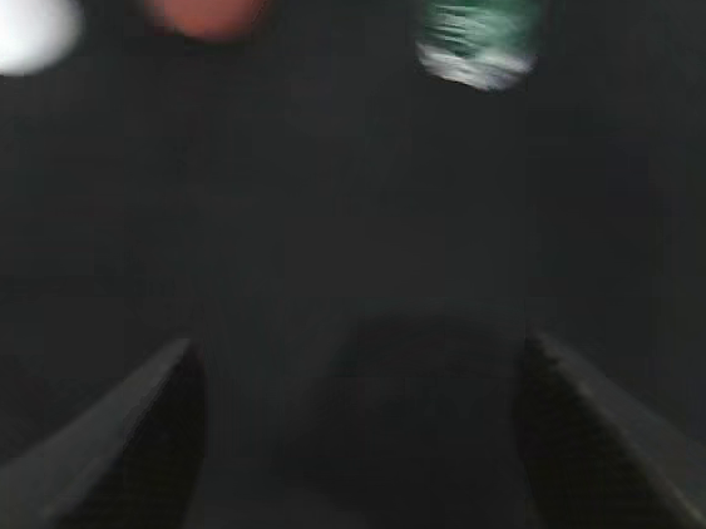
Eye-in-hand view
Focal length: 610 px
### What distance is the point at (536, 120) from the camera at in m?
0.39 m

### What distance is the point at (179, 272) from the camera at in m?
0.37 m

### What distance is the point at (621, 271) from the camera at in m?
0.34 m

